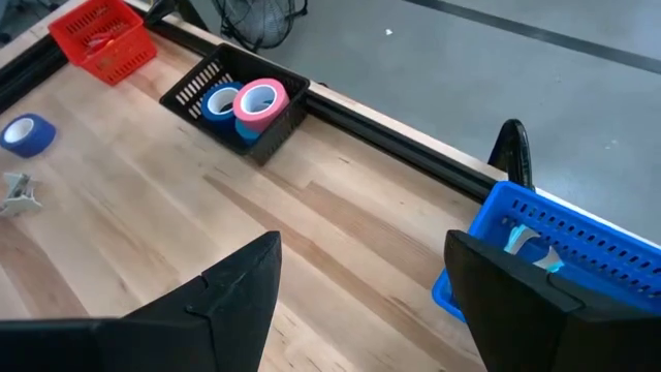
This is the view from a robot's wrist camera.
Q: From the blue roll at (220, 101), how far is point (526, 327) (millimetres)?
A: 430
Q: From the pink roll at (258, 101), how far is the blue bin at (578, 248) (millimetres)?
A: 344
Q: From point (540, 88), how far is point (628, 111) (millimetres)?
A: 315
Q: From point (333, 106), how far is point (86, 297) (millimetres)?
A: 338
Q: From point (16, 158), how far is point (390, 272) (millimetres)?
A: 555
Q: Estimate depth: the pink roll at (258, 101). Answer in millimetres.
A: 391
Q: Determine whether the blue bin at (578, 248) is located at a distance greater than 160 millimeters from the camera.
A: Yes
